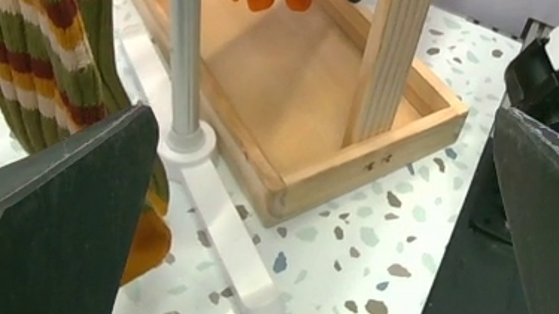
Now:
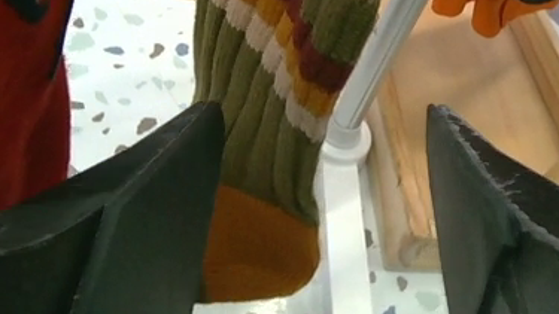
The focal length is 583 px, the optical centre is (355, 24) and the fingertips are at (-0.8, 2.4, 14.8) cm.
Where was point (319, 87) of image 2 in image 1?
[88, 125]
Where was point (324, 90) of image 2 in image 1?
[92, 126]
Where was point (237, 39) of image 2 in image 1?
[36, 116]
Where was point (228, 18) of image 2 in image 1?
[23, 105]
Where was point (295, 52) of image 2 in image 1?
[68, 110]
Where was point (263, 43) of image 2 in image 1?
[52, 111]
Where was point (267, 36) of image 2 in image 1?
[53, 105]
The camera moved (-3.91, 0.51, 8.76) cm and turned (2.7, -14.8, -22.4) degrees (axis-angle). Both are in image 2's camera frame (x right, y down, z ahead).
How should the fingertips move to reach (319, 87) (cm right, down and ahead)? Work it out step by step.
Same point in image 1: (88, 125)
Lens distortion: small
Without the rotation = (88, 125) rotated by (-2.7, 14.8, 22.4) degrees = (229, 70)
Shift in x = 229 − 319 = -90 px
Pixels from centre = 229 − 355 = -126 px
Depth = (focal length × move right − pixels from centre × move ahead) / shift = (583 × (-3.91) − (-126) × 8.76) / (-90) = (-2279.53 − (-1103.76)) / (-90) = -1175.77 / (-90) = 13.1 cm
Right of the camera = (x − centre x) × depth / focal length = (319 − 355) × 13.1 / 583 = -0.8 cm
Down from the camera = (y − centre y) × depth / focal length = (87 − 24) × 13.1 / 583 = 1.4 cm
From the fingertips = (right, down, depth) − fingertips = (-0.8, 1.4, 13.1) − (-0.8, 2.4, 14.8) = (0.0, -1.0, -1.7) cm
Between the fingers? no
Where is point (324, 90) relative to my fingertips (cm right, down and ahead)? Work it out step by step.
Same point in image 1: (92, 126)
Lens distortion: small
Without the rotation = (92, 126) rotated by (-2.7, 14.8, 22.4) degrees = (231, 72)
Shift in x = 231 − 324 = -93 px
Pixels from centre = 231 − 355 = -124 px
Depth = (focal length × move right − pixels from centre × move ahead) / shift = (583 × (-3.91) − (-124) × 8.76) / (-93) = (-2279.53 − (-1086.24)) / (-93) = -1193.29 / (-93) = 12.8 cm
Right of the camera = (x − centre x) × depth / focal length = (324 − 355) × 12.8 / 583 = -0.7 cm
Down from the camera = (y − centre y) × depth / focal length = (90 − 24) × 12.8 / 583 = 1.4 cm
From the fingertips = (right, down, depth) − fingertips = (-0.7, 1.4, 12.8) − (-0.8, 2.4, 14.8) = (0.1, -1.0, -2.0) cm
Between the fingers? no
